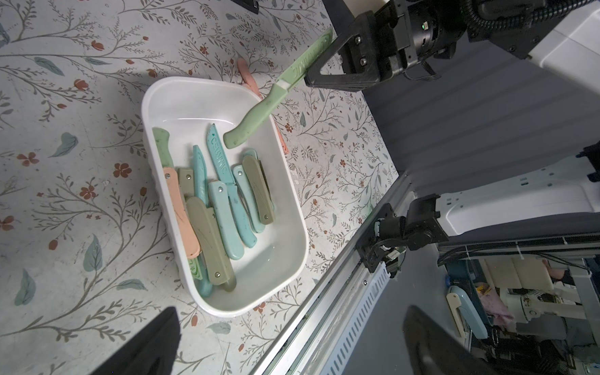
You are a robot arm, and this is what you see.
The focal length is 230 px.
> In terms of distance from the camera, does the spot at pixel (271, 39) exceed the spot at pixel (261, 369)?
Yes.
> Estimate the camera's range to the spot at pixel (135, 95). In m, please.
0.267
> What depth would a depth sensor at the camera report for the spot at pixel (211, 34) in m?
0.369
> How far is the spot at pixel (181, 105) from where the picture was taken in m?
0.272
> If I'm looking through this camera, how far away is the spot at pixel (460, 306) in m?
0.719
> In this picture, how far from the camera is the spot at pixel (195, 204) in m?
0.264
